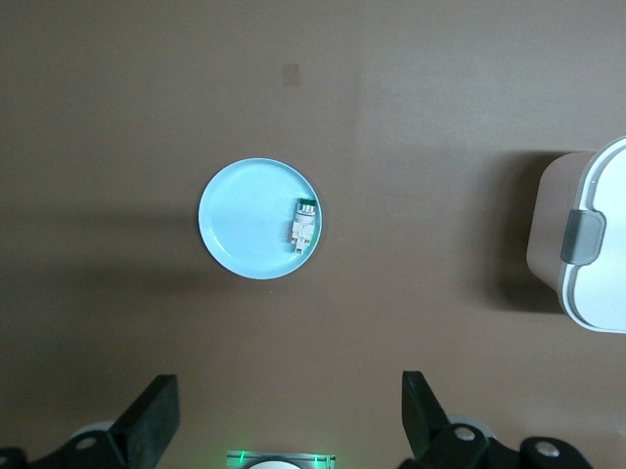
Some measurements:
Q1. How far away does the spot at pixel (483, 122) sit from the point where this was shot (m)?
A1. I'd estimate 0.553 m.

Q2. Need to know how much deeper the spot at pixel (151, 363) is than the spot at pixel (502, 62). Give it in m.
A2. Estimated 0.107 m.

Q3. Ranking the spot at pixel (433, 78) and the spot at pixel (294, 418) by distance from the camera, which comes out farther?
A3. That's the spot at pixel (294, 418).

Q4. Give the depth of the spot at pixel (424, 261) relative to the camera. Give it in m.
A4. The depth is 0.600 m.

Q5. I'm checking: the spot at pixel (516, 23) further than 1 m from the camera?
A5. no

Q6. How far apart, point to point, are the spot at pixel (424, 261) and the spot at pixel (151, 363) (m)?
A6. Close to 0.487 m.

